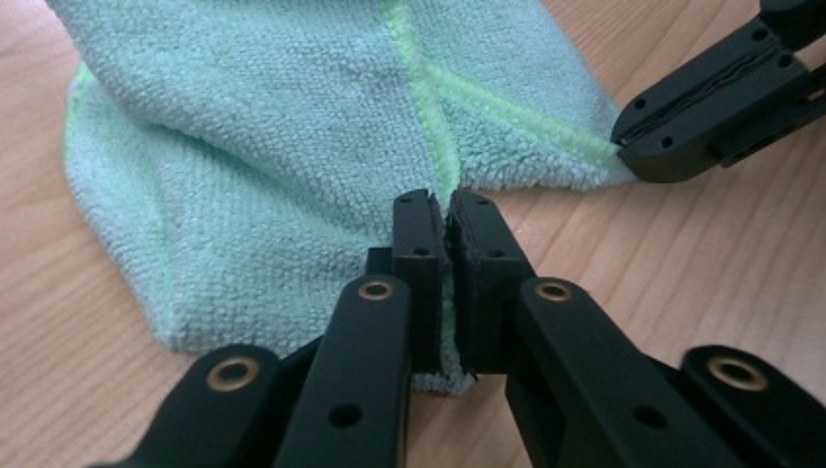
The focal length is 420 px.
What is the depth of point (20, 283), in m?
0.10
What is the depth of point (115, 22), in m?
0.10
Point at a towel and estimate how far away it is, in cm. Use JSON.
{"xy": [267, 112], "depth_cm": 10.1}
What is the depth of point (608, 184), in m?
0.13
